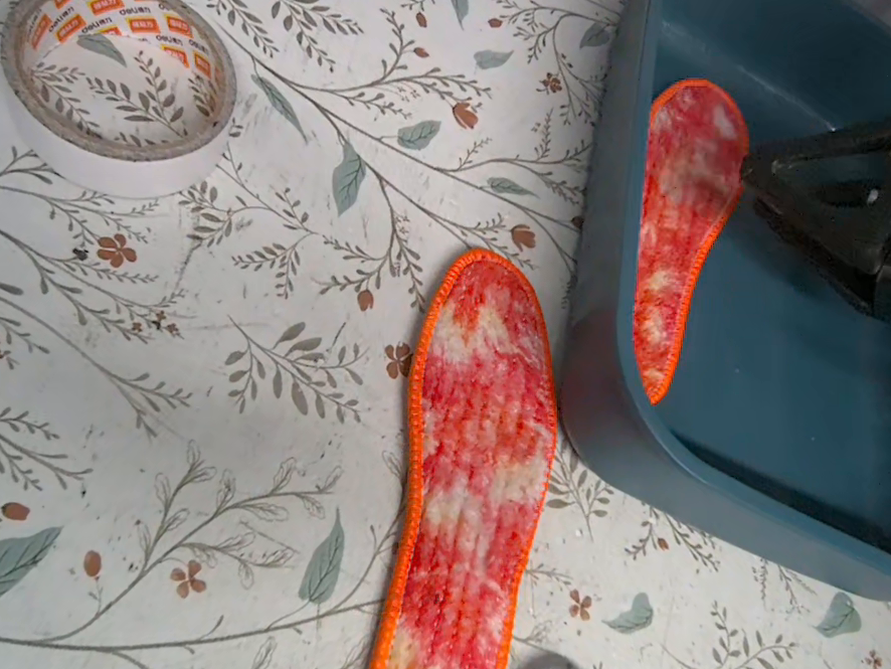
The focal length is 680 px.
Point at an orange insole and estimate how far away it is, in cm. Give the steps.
Location: (478, 380)
Edges: (401, 538), (527, 559)
Apparent size = √((527 - 401)² + (559 - 538)²) = 128 px
Real size ≈ 5.5 cm
Distance from the camera = focal length · real size / apparent size = 680 · 5.5 / 128 = 29.2 cm
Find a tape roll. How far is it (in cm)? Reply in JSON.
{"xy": [116, 61], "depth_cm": 30.6}
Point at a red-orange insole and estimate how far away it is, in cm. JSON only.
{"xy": [699, 137], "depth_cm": 40.7}
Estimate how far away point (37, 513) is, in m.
0.234
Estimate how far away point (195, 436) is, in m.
0.263
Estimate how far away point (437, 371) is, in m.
0.302
